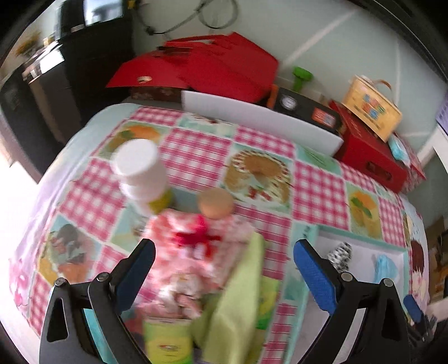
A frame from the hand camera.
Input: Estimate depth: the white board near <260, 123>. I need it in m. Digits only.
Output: 0.370
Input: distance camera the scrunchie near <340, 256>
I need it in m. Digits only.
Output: 0.174
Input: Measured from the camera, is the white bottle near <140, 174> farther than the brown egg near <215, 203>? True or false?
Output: False.
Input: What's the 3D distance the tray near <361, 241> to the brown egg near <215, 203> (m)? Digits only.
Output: 0.253
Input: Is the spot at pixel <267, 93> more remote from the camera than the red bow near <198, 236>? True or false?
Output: True.
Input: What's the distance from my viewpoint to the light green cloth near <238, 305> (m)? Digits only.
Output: 0.148
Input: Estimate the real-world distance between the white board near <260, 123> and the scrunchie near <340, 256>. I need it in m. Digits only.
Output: 0.319
